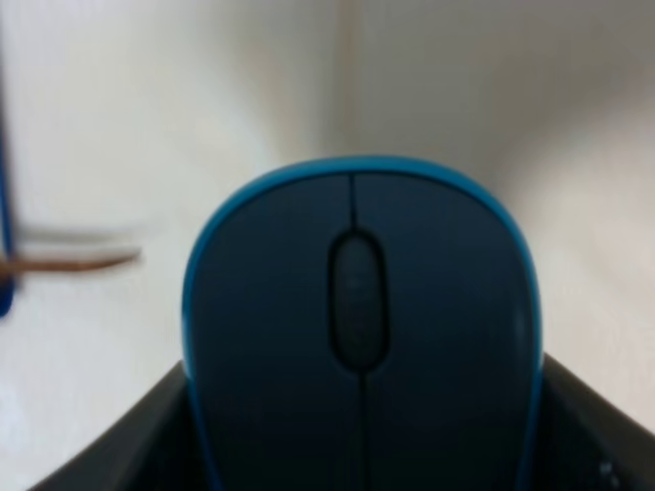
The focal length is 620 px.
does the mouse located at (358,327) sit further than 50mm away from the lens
yep

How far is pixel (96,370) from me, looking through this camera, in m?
About 0.200m.

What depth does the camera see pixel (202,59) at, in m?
Approximately 0.172m.

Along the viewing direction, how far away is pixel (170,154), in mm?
The camera is 180mm from pixel (170,154).

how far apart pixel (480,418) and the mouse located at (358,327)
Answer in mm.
Approximately 22mm.

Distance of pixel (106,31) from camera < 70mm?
nope

